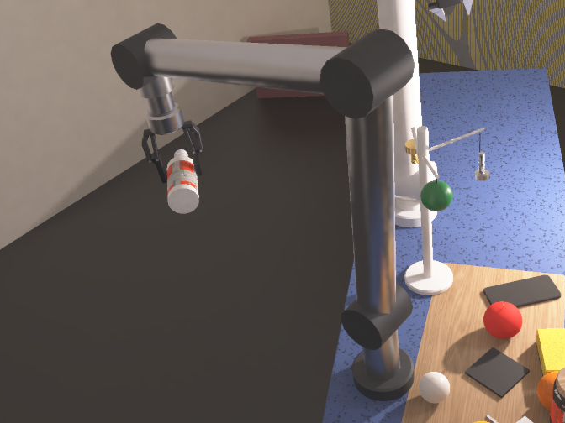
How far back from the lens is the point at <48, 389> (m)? Around 2.72 meters.
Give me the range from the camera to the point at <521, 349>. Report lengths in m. Maybe 1.38 meters.
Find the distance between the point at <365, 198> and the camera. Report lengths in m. Around 1.06 meters.
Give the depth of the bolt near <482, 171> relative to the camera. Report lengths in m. Depth: 1.39 meters.
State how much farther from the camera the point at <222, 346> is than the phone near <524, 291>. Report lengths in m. 1.27 meters, approximately.
